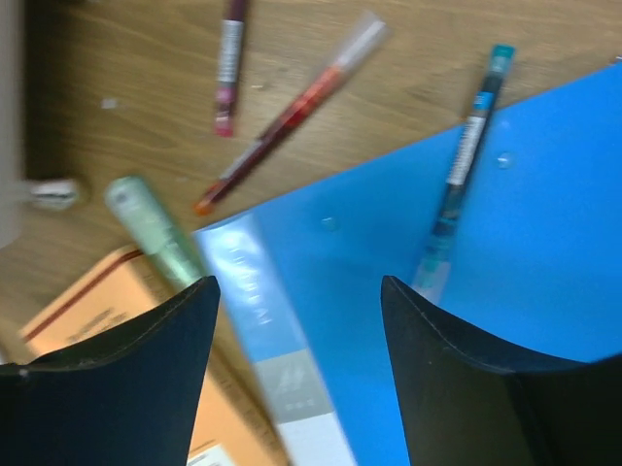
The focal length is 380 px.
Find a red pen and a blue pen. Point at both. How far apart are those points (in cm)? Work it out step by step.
Red pen: pixel (370, 29), depth ≈ 18.5 cm
Blue pen: pixel (432, 271), depth ≈ 18.6 cm
Gap in the image plane ≈ 12.2 cm
Depth gap = 18.6 - 18.5 = 0.1 cm
Total distance = sqrt(gap in the image plane^2 + depth gap^2) = sqrt(12.2^2 + 0.1^2) = 12.2 cm
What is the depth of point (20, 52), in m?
0.241
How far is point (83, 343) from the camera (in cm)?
8.7
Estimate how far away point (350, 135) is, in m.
0.200
